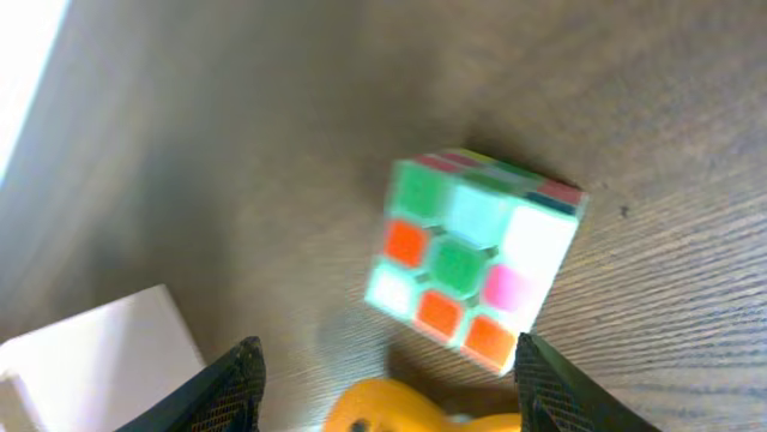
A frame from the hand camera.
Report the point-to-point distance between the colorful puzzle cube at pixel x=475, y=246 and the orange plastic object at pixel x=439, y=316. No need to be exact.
Best guess: 3 cm.
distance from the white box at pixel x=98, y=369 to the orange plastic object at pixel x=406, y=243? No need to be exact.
26 cm or so.
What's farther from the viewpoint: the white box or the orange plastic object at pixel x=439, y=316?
The white box is further away.
